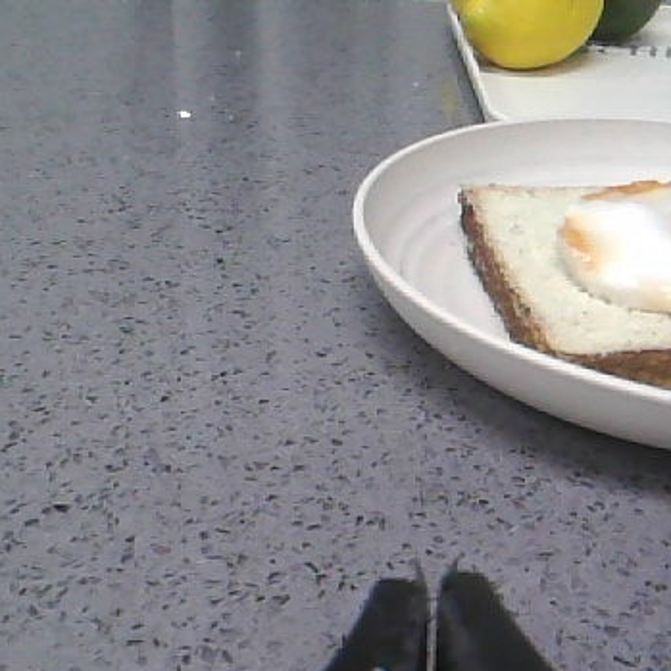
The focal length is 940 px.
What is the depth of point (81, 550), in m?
0.19
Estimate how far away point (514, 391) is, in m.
0.22
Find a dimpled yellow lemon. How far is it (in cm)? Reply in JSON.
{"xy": [514, 33], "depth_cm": 47.1}
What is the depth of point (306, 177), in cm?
36.3
